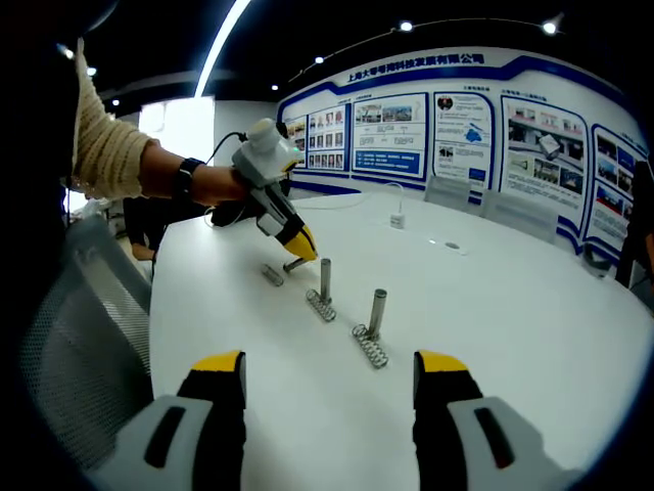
Input: the depth at the surface at [249, 150] in millimeters? Tell me briefly.
Output: Roughly 226 millimeters.
Input: closer to camera: the surface at [368, 186] or the surface at [405, 277]? Answer in a sentence.
Output: I'd say the surface at [405, 277].
Input: Looking at this photo, is the surface at [378, 362] or the surface at [307, 167] farther from where the picture was taken? Tell me briefly.
Output: The surface at [307, 167].
Input: How far off is the surface at [284, 352] from whoever took this picture in millimeters? Tell me briefly.
Output: Roughly 188 millimeters from the viewpoint.
